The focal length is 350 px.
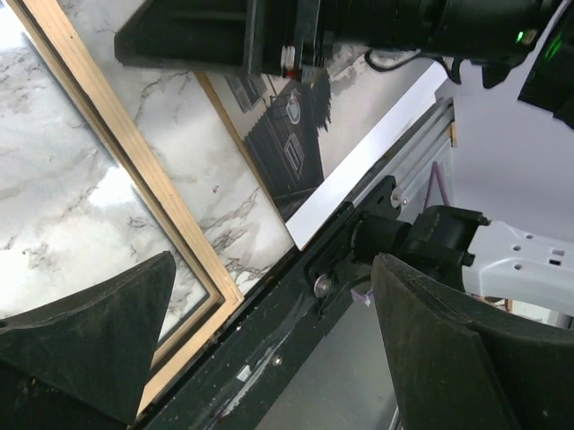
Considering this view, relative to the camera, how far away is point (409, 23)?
0.551 feet

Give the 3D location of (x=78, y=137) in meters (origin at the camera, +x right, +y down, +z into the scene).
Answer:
(-0.130, -0.050, 0.214)

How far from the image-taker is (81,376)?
81mm

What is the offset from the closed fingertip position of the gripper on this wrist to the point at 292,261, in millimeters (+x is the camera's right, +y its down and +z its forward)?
(10, 27, 240)

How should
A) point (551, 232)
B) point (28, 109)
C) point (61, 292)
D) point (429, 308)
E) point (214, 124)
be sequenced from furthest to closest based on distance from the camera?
1. point (551, 232)
2. point (214, 124)
3. point (61, 292)
4. point (28, 109)
5. point (429, 308)

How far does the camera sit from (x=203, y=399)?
1.072 feet

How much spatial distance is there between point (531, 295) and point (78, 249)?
0.358 metres

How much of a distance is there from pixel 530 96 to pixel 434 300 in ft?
0.421

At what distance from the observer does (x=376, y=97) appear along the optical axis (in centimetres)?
42.9

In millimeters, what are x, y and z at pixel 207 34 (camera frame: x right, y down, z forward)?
(-39, -88, 166)

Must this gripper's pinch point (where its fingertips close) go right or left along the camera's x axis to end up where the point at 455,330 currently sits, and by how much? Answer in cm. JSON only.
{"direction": "right", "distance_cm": 4.3}

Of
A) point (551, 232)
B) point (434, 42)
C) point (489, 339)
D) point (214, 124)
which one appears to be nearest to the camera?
point (489, 339)

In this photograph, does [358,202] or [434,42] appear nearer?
[434,42]

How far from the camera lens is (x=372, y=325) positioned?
0.536m

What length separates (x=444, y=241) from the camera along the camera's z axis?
1.132ft

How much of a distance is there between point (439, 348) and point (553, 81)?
139 mm

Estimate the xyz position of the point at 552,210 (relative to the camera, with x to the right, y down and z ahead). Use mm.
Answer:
(439, -14, 581)

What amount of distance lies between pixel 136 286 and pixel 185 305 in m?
0.192

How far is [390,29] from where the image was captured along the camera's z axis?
0.172 meters

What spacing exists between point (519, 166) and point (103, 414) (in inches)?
25.96

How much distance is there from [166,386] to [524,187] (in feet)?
2.011

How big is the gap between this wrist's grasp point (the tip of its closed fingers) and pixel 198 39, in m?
0.113

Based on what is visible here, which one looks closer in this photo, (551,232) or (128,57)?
(128,57)

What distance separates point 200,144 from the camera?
274 millimetres

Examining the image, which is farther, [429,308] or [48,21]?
[48,21]

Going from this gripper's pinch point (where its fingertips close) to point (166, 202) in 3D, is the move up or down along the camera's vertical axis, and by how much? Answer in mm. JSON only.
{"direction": "up", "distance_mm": 30}

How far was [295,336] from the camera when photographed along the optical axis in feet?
1.322
